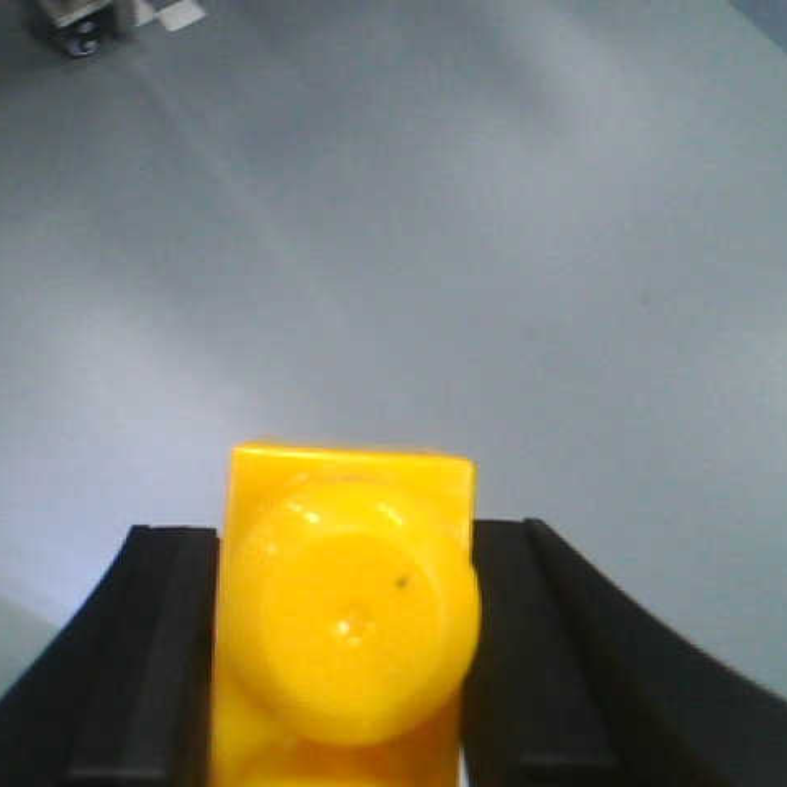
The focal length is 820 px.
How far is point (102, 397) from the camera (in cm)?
114.5
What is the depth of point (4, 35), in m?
1.342
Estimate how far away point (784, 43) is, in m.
1.600
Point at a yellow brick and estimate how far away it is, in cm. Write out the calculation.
Pixel: (345, 641)
Opposite edges: (216, 613), (480, 625)
Size in pixels = √((480 - 216)² + (625 - 613)²) = 264 px
Real size ≈ 3.5 cm
Depth = focal length · real size / size in pixels = 820 · 3.5 / 264 = 10.9 cm
